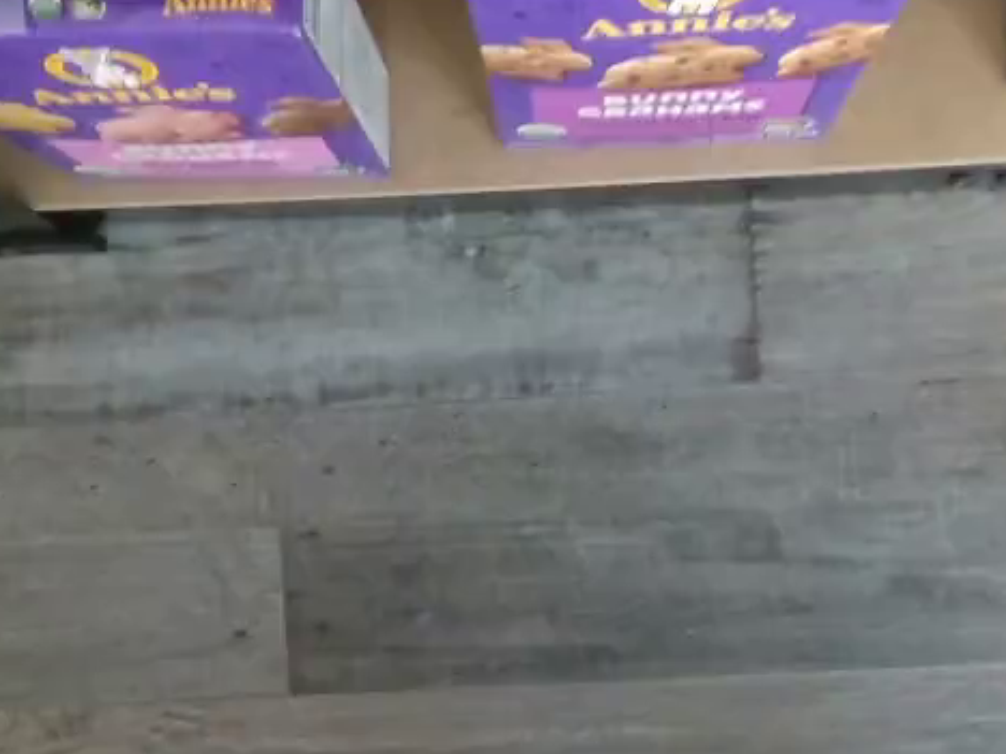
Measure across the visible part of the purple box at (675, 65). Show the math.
Physical size ≈ 13.4 cm
Edge pixels: (486, 65), (863, 65)
Size in pixels = 863 - 486 = 377 px
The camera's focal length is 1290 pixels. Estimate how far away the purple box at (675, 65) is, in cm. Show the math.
Depth = focal length · physical size / size in pixels = 1290 · 13.4 / 377 = 45.9 cm
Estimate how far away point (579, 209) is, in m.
0.638
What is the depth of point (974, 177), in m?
0.596
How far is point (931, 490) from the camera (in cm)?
62.5
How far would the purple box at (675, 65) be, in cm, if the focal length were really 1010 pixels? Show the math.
Depth = focal length · physical size / size in pixels = 1010 · 13.4 / 377 = 35.9 cm
